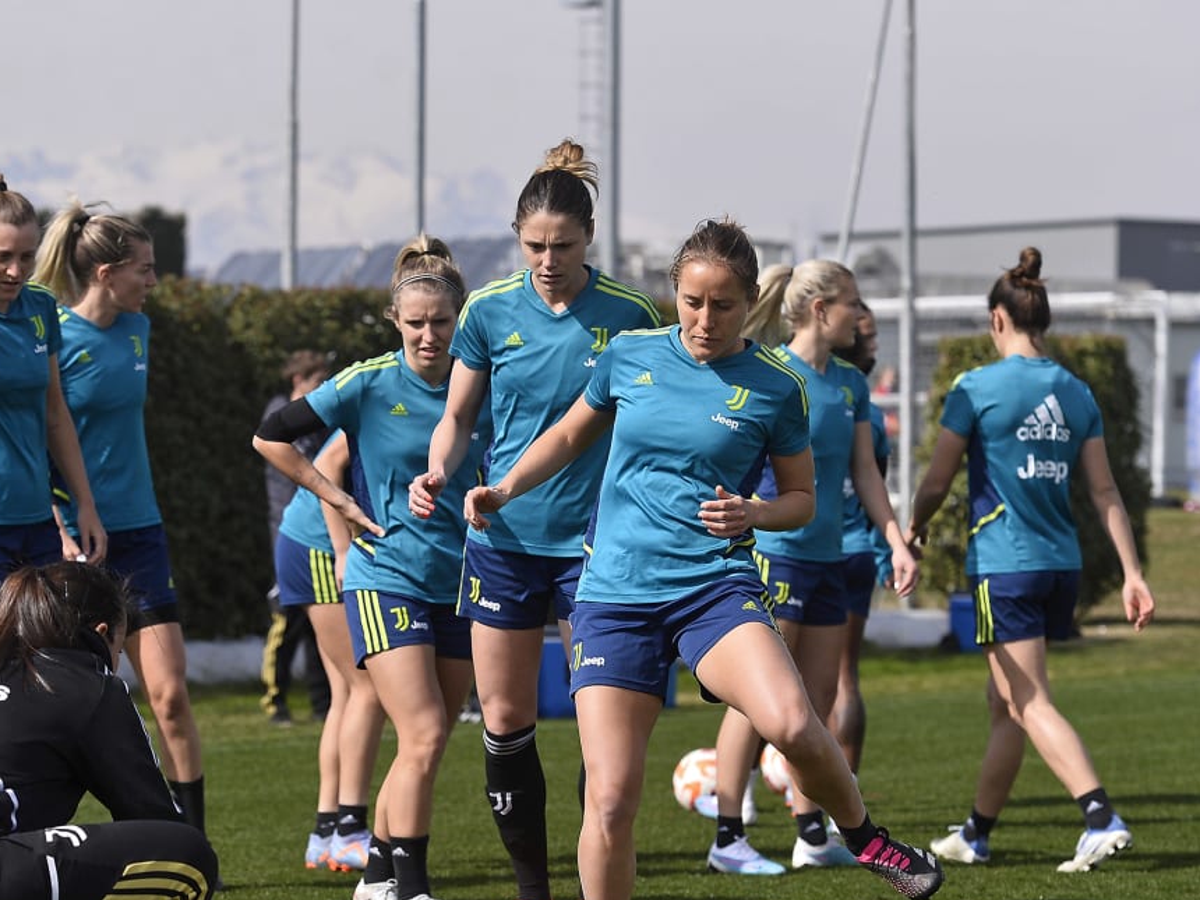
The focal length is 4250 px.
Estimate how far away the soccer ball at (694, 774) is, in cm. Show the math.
Opposite edges: (693, 750), (693, 808)
Actual size: about 27.0 cm
Size in the image = 808 - 750 = 58 px
Distance from the camera = focal length * actual size / size in the image = 4250 * 27.0 / 58 = 1978.4 cm
